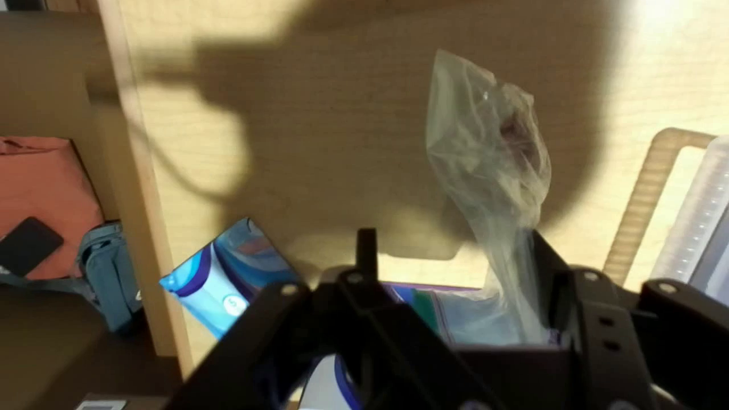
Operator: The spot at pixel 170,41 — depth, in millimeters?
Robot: 291 millimeters
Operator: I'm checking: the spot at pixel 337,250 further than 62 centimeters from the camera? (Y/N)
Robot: N
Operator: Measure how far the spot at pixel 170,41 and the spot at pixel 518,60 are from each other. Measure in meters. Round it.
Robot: 0.24 meters
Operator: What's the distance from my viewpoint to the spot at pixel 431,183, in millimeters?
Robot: 307 millimeters
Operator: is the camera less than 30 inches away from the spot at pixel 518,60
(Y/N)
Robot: Y
